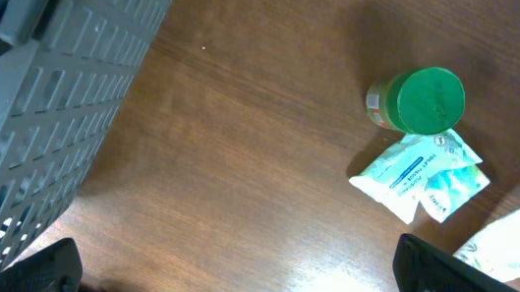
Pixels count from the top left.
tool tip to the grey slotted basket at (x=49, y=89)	15.3 centimetres
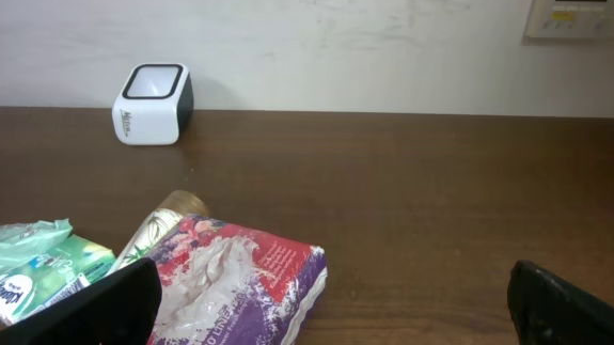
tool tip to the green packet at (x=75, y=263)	27.5 centimetres
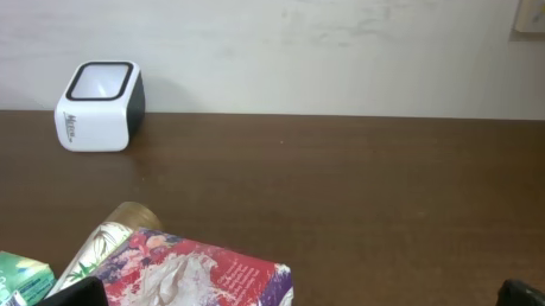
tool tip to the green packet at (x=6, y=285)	27.7 centimetres
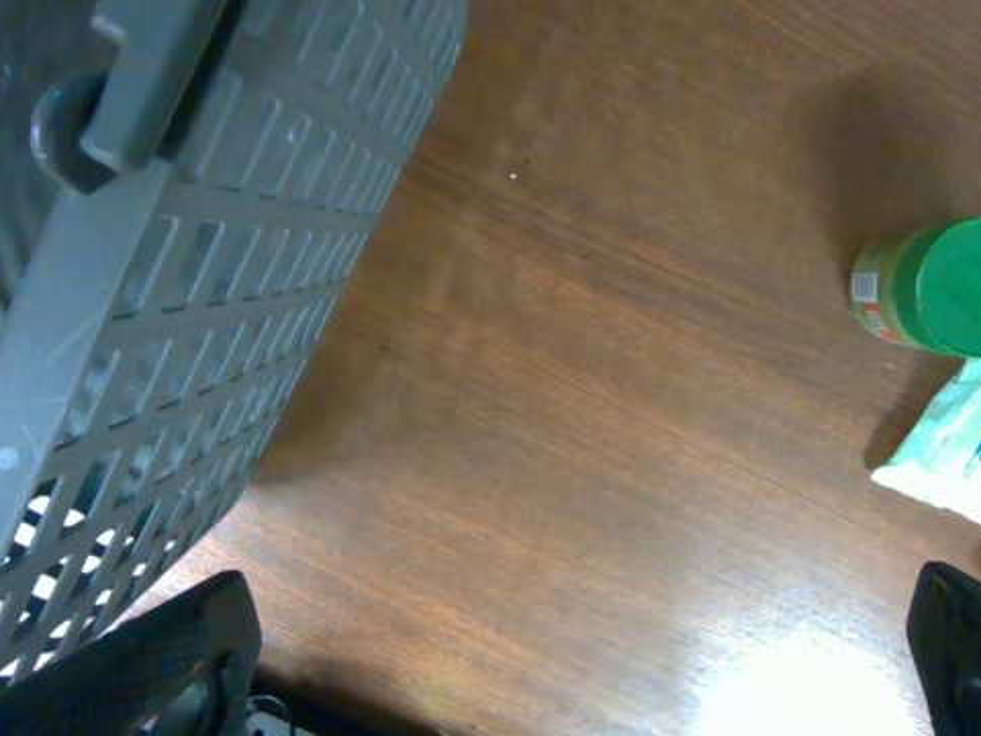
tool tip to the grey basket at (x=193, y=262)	14.5 centimetres
